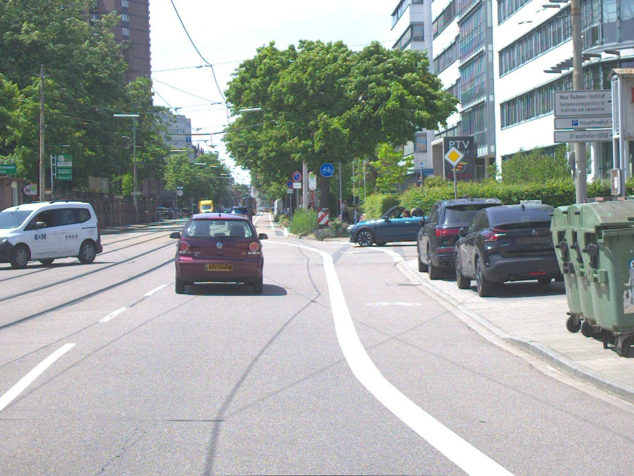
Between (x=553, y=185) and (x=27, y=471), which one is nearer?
(x=27, y=471)

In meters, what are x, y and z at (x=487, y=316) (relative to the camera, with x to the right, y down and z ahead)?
(2.41, 1.11, 19.18)

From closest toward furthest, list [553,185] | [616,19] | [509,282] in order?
1. [509,282]
2. [553,185]
3. [616,19]

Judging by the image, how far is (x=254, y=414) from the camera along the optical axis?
399 inches

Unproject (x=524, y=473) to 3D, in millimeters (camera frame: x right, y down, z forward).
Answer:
(1221, 1377, 8017)

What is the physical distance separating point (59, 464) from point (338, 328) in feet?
31.6

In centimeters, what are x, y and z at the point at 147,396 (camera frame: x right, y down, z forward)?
(-140, 130, 1123)

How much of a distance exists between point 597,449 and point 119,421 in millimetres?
3437

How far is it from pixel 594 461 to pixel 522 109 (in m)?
70.3

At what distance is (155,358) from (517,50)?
67713 millimetres

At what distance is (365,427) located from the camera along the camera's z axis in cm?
968

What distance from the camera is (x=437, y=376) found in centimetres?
1261

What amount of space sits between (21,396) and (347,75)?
50.7 metres

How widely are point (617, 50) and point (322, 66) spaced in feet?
42.4

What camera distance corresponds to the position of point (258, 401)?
11.1m

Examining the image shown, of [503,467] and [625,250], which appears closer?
[503,467]

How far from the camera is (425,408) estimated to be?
1052cm

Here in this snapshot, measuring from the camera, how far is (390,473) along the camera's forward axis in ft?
26.3

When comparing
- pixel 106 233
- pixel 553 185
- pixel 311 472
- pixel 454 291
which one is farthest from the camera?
pixel 553 185

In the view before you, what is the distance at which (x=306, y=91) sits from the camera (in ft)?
199

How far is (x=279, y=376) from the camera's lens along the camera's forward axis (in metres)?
12.6

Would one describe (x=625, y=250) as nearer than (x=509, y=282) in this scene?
Yes

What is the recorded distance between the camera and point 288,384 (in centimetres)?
1193
